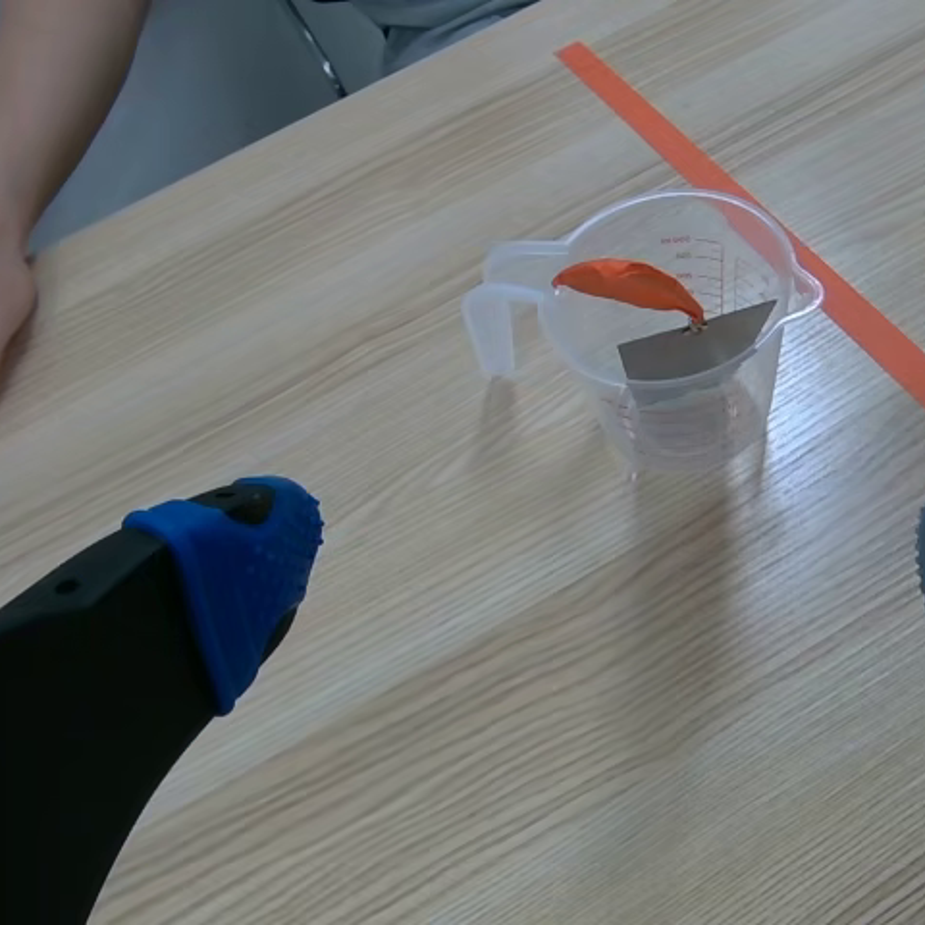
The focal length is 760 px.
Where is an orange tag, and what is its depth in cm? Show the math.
Location: (636, 284)
Opposite edges: (571, 266), (696, 300)
Span in pixels = √((696 − 571)² + (300 − 266)²) = 130 px
Real span ≈ 4.5 cm
Distance = focal length × real span ÷ span in pixels = 760 × 4.5 ÷ 130 = 26.3 cm
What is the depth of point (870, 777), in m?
0.26
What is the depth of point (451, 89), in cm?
49.3
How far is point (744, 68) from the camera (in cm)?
44.9
